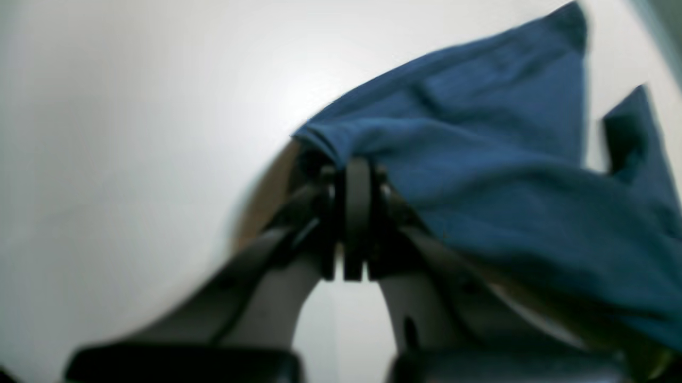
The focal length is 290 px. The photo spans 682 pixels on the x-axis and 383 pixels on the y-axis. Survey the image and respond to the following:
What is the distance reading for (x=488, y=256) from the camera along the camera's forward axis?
21.0cm

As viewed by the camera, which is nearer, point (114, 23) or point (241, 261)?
point (241, 261)

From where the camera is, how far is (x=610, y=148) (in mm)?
301

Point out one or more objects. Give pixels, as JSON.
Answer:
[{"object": "t-shirt", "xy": [506, 176]}]

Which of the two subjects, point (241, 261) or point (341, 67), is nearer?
point (241, 261)

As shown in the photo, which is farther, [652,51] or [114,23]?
[652,51]

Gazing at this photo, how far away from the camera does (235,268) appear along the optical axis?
0.067m

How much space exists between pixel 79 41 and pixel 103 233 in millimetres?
98

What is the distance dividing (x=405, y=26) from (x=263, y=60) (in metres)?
0.119

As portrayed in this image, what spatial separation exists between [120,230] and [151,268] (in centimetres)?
2.3

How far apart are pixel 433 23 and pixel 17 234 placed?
29.4 centimetres

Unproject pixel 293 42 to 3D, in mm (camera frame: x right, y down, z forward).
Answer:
(-35, -99, 189)

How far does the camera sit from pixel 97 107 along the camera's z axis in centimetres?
14.2

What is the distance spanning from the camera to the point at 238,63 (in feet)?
0.569

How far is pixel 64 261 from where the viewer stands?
12.9 centimetres

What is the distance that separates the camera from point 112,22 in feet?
0.494

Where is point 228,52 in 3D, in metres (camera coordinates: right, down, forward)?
(-0.070, -0.085, 0.172)

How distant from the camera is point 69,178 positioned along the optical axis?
13.4 centimetres
